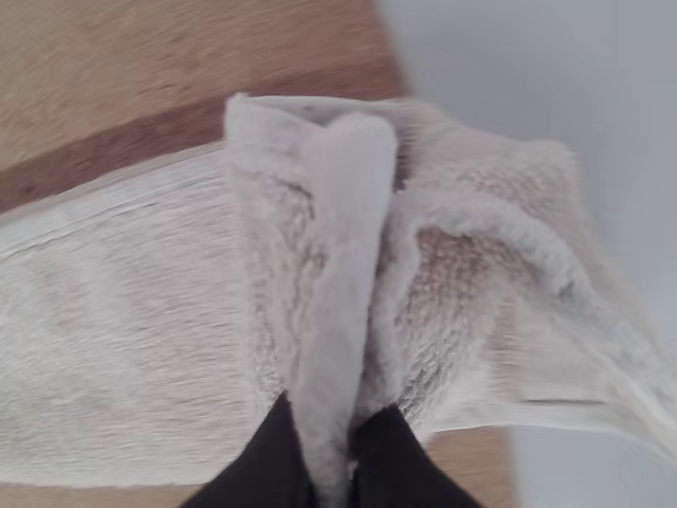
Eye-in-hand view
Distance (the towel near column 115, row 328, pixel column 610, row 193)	15.6 cm
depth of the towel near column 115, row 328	16.8 cm
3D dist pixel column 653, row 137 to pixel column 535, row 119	4.1 cm
